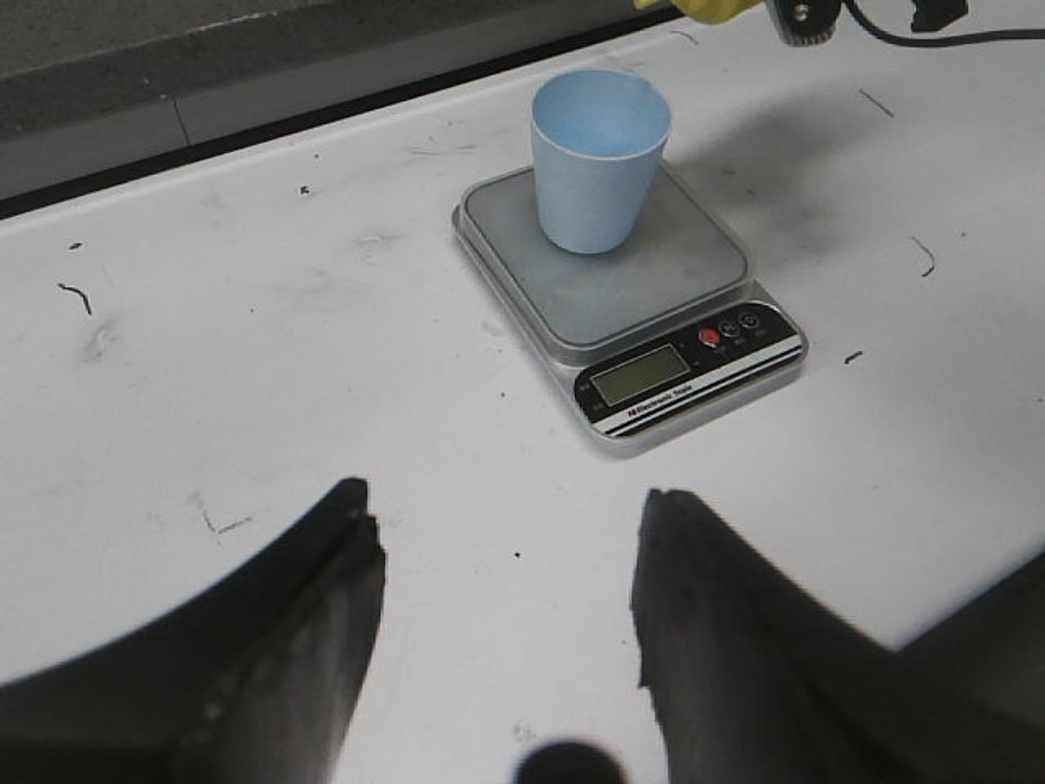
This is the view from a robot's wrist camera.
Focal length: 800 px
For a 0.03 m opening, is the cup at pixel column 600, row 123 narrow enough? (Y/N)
N
